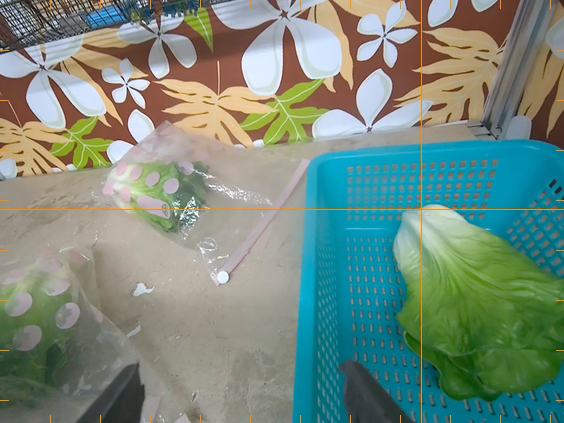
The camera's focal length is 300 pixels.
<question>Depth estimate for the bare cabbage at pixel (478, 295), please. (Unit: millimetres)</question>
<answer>268 millimeters</answer>
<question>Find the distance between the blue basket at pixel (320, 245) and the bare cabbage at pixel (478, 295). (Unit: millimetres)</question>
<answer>135 millimeters</answer>
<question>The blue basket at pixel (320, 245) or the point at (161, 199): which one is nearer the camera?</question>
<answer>the blue basket at pixel (320, 245)</answer>
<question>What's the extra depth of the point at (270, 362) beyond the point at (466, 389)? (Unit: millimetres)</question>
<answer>57 millimeters</answer>
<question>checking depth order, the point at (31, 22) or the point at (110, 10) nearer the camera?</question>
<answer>the point at (110, 10)</answer>
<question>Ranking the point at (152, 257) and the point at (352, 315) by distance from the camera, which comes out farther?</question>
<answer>the point at (152, 257)</answer>
